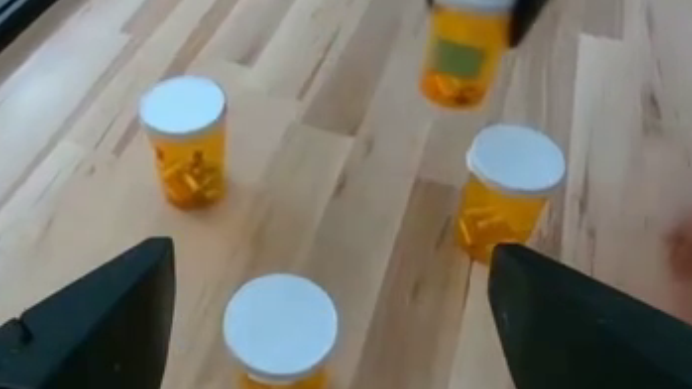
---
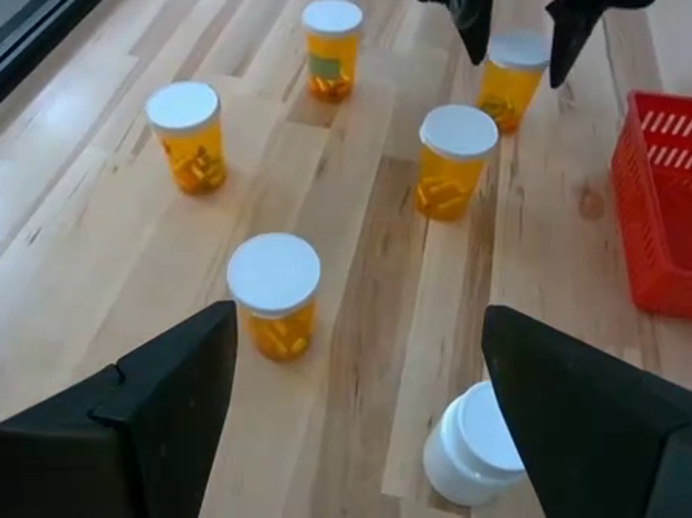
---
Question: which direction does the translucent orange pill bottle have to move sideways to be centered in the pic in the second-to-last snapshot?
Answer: right

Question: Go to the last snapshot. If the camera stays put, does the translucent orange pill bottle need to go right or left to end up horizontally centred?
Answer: left

